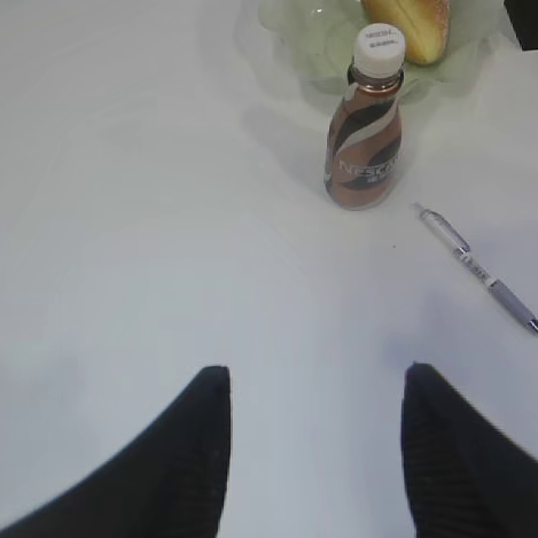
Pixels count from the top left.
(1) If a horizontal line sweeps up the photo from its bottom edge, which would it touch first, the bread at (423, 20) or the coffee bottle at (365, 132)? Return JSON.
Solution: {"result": "the coffee bottle"}
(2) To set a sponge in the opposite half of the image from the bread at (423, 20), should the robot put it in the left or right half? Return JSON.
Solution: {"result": "left"}
